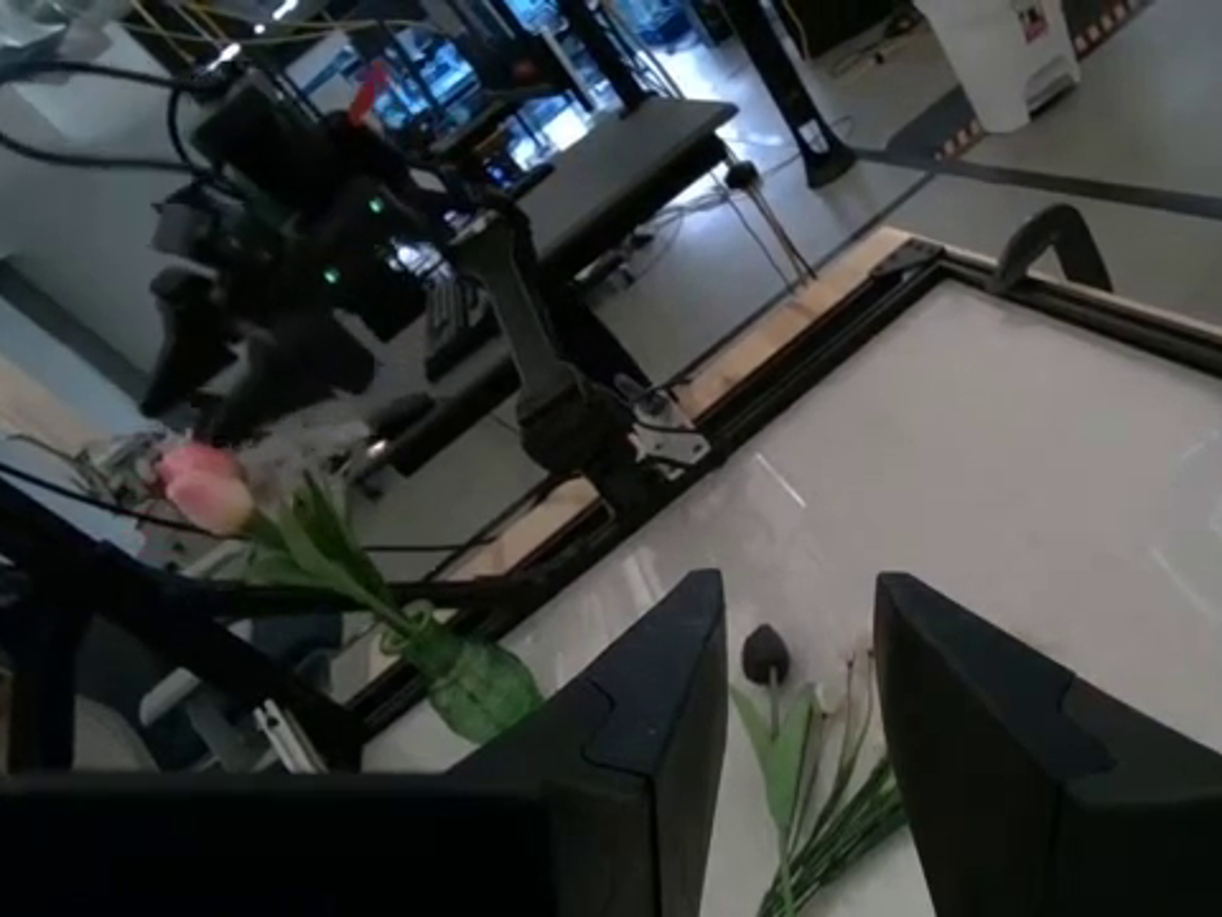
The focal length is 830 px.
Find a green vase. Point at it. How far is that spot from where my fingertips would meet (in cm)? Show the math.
Where the fingertips would meet: pixel (808, 603), depth ≈ 10.9 cm
Green vase: pixel (479, 678), depth ≈ 63.1 cm
Ahead = object depth − fingertip depth = 63.1 − 10.9 = 52.2 cm
Right of the fingertips ≈ -20.0 cm
Down from the fingertips ≈ 14.7 cm
Total distance = √(ahead² + right² + down²) = √(52.2² + (-20.0)² + 14.7²) = 57.8 cm
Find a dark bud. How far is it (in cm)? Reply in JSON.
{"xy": [762, 648], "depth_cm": 55.2}
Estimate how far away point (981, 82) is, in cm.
288.9
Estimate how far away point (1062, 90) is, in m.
2.931
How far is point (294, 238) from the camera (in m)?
0.542
